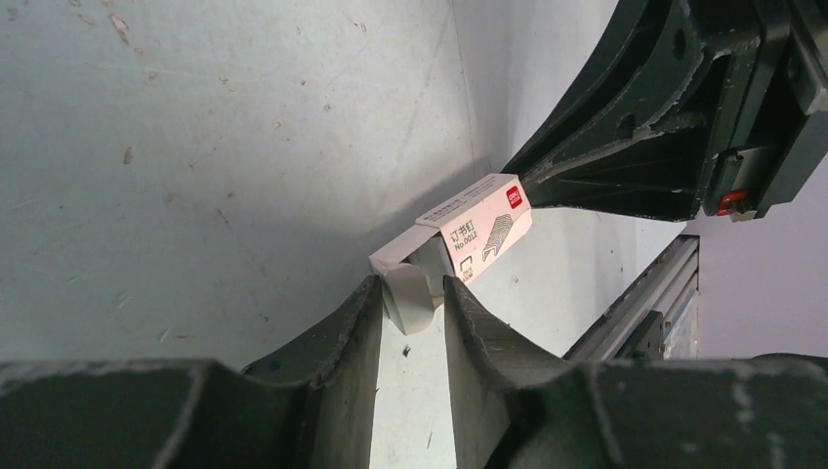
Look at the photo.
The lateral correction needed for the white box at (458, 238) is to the right.
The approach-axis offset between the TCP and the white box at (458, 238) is 2 cm.
